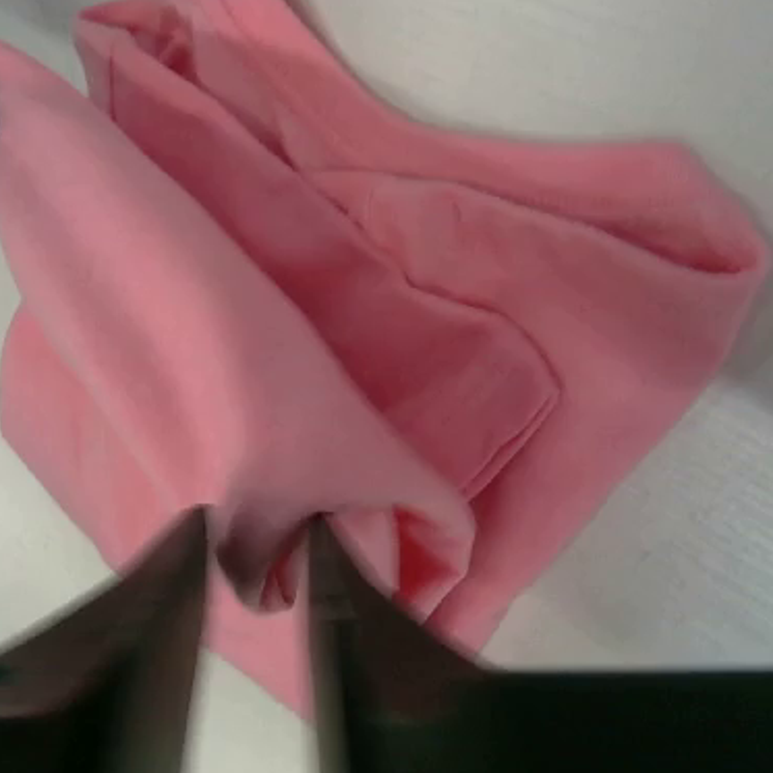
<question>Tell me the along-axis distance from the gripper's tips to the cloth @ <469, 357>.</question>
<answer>0.065 metres</answer>
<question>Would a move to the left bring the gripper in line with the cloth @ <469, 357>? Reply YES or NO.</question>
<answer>NO</answer>
